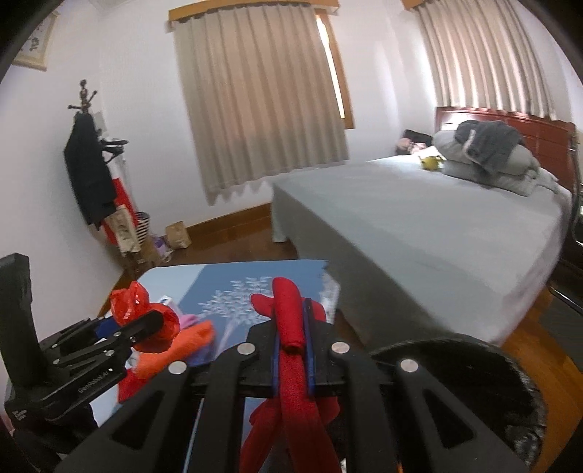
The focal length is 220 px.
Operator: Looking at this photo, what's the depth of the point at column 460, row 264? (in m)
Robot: Looks like 0.439 meters.
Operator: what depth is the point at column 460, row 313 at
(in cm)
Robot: Looks like 34.9 centimeters.
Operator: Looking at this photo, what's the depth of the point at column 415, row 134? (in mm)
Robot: Roughly 2277 millimeters from the viewpoint.
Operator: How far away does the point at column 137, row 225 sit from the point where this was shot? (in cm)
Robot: It's roughly 143.1 centimeters from the lens.
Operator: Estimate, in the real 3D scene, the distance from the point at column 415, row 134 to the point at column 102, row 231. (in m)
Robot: Straight line: 3.516 meters.
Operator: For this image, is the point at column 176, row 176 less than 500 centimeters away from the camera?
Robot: yes
